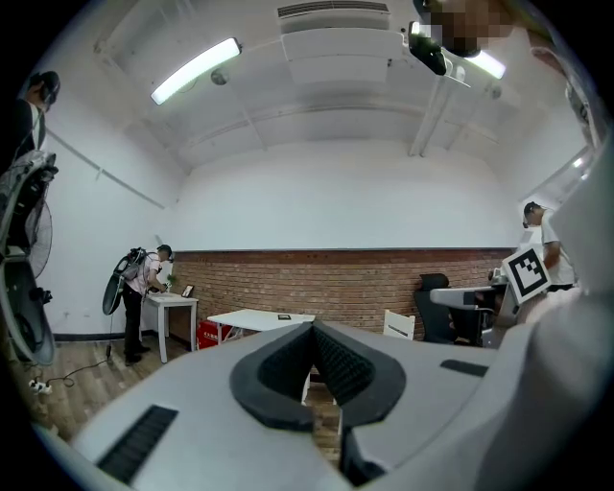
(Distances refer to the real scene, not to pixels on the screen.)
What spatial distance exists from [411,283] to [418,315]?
1.180 feet

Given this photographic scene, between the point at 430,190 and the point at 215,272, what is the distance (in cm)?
293.5

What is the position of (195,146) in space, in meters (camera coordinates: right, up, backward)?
(-1.918, 1.701, -1.760)

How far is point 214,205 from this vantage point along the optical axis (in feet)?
5.973

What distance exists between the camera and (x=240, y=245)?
5.207 ft

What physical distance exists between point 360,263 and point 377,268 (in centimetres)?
19.3

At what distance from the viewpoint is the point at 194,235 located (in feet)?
5.755

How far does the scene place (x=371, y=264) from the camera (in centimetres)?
144.0

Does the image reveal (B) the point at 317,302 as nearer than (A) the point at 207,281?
Yes

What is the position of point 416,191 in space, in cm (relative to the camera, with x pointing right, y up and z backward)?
(127.9, 66.0, -141.8)

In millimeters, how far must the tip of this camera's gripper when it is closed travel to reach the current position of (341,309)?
1420

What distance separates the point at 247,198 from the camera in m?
1.744

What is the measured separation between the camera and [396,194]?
1.447 meters

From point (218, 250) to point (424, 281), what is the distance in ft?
7.672

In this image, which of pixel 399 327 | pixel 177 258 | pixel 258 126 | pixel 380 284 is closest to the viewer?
pixel 399 327

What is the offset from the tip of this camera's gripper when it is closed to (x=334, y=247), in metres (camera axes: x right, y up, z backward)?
(0.243, 0.042, -1.303)

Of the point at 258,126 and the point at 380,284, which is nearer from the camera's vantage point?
the point at 380,284

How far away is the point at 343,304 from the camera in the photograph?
137.7 centimetres

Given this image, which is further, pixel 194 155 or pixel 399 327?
pixel 194 155

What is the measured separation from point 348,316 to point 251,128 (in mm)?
2607

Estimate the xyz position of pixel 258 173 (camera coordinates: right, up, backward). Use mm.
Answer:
(-705, 1034, -1832)

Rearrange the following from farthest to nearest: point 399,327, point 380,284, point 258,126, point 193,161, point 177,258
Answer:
point 193,161 → point 177,258 → point 258,126 → point 380,284 → point 399,327

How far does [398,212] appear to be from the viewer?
1.393 m

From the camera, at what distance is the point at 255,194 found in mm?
1735

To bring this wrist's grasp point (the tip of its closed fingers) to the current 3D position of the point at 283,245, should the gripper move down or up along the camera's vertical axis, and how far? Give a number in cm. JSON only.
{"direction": "up", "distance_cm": 6.1}

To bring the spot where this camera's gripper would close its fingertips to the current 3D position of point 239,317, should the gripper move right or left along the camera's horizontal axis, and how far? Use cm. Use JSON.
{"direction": "left", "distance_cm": 59.8}

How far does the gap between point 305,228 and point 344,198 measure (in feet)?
1.830
